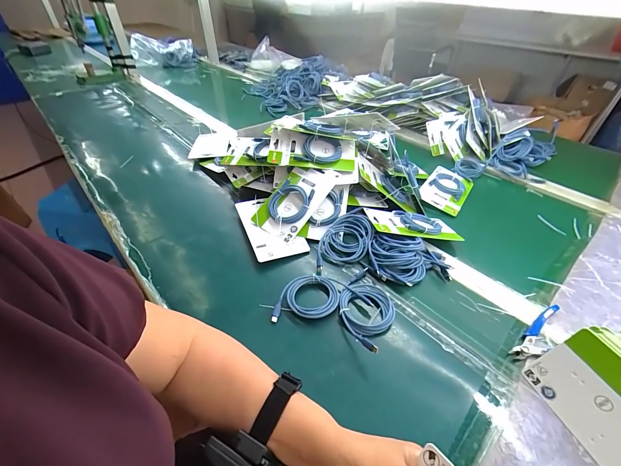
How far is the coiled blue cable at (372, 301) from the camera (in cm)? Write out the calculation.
Endpoints: (367, 269), (375, 352)
Actual span ≈ 12.7 cm
Apparent span = √((375 - 367)² + (352 - 269)²) = 83 px
Focal length ≈ 290 px
Depth = focal length × actual span / apparent span = 290 × 12.7 / 83 = 44.4 cm
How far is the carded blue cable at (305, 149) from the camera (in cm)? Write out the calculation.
Endpoints: (269, 145), (355, 157)
Actual span ≈ 18.4 cm
Apparent span = √((355 - 269)² + (157 - 145)²) = 87 px
Depth = focal length × actual span / apparent span = 290 × 18.4 / 87 = 61.3 cm
